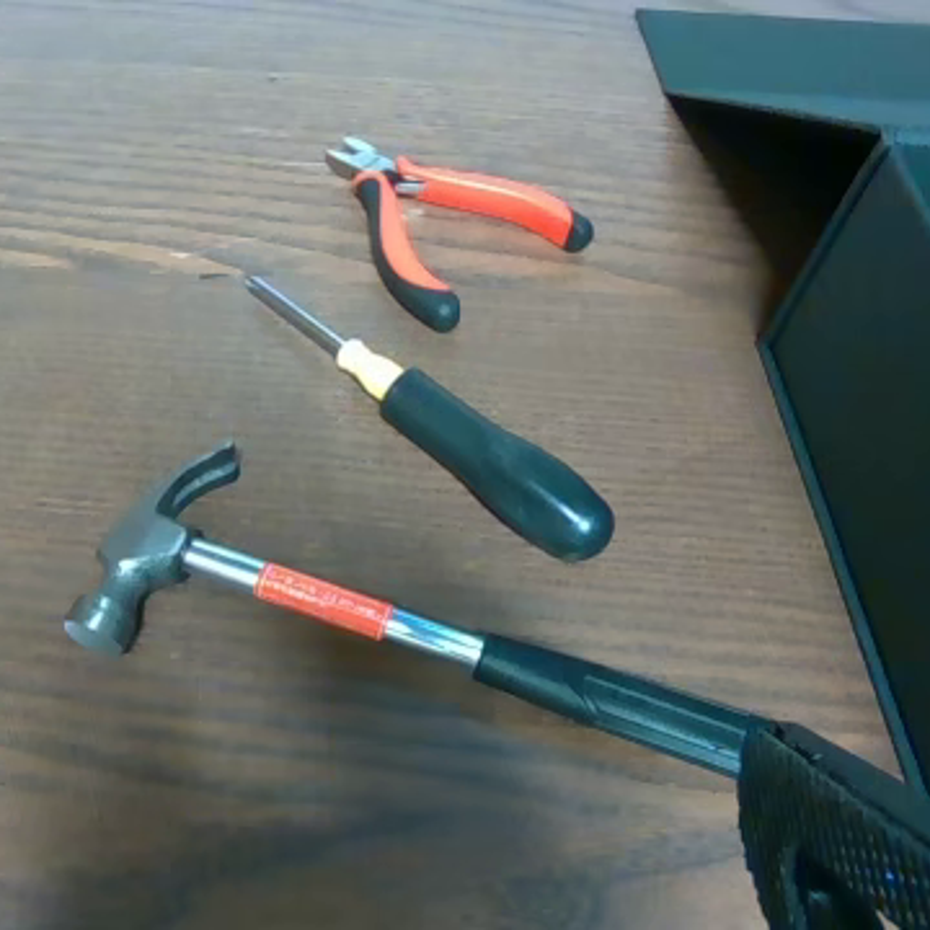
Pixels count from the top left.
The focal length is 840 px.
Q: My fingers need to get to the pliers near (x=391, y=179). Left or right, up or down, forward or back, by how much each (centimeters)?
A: 1.9 right, then 3.0 up, then 26.7 forward
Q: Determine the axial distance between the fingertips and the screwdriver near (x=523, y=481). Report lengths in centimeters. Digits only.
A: 13.5
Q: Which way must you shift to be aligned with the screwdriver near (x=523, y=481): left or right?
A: right
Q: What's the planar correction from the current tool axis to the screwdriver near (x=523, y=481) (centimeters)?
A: 5.0 right, then 3.3 down
